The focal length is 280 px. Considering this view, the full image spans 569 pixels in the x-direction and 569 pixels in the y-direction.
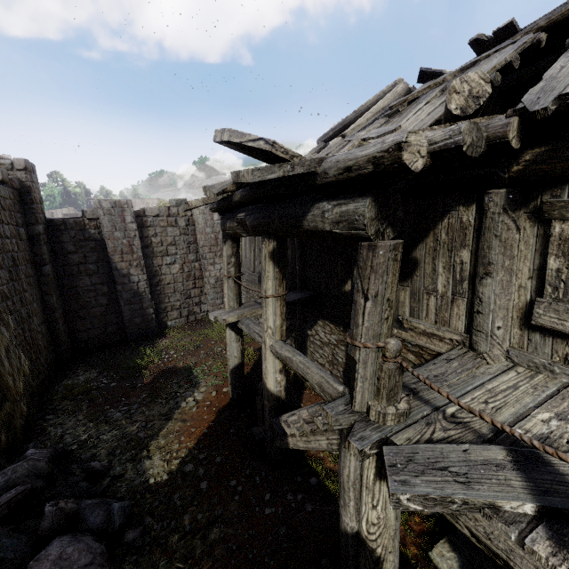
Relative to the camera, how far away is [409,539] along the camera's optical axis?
4027mm

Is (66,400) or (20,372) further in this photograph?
(66,400)

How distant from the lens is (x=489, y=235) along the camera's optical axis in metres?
3.74

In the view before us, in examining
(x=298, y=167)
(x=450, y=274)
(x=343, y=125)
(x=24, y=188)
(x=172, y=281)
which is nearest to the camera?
(x=298, y=167)

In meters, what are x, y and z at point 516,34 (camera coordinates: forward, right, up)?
(7.03, 5.72, 6.19)

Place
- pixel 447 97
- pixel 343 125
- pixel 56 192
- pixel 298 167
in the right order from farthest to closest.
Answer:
pixel 56 192 > pixel 343 125 > pixel 447 97 > pixel 298 167

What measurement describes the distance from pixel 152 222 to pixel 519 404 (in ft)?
47.2

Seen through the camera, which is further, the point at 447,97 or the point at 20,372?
the point at 20,372

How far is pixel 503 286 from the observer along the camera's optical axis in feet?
12.1

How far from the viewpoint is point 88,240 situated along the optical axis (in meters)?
12.0

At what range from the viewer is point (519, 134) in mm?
3143

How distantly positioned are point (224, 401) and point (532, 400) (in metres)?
6.75

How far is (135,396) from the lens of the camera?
849 cm

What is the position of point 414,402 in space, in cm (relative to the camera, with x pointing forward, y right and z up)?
(309, 142, -128)

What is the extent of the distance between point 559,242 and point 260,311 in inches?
200

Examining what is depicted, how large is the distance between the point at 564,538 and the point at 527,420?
3.79 ft

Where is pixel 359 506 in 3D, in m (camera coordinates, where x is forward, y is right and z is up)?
(3.19, 0.84, -2.48)

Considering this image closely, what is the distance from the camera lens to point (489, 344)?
3.81 m

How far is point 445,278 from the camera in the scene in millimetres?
4406

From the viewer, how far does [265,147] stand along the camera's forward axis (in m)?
3.00

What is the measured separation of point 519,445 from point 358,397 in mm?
1375

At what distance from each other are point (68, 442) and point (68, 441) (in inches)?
2.0

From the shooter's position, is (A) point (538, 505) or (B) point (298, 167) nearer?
(A) point (538, 505)
